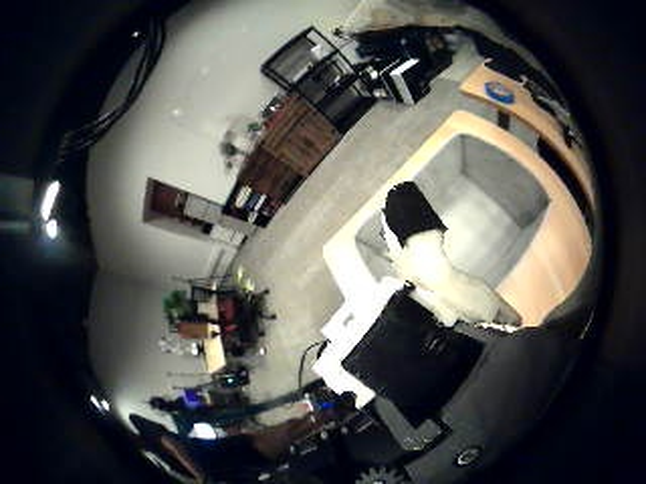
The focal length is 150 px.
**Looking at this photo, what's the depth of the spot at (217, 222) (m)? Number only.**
2.29

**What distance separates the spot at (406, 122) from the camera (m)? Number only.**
1.29

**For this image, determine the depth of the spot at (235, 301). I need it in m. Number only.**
1.80

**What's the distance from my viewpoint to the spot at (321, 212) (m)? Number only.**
1.75

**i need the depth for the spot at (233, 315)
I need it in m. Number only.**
1.50

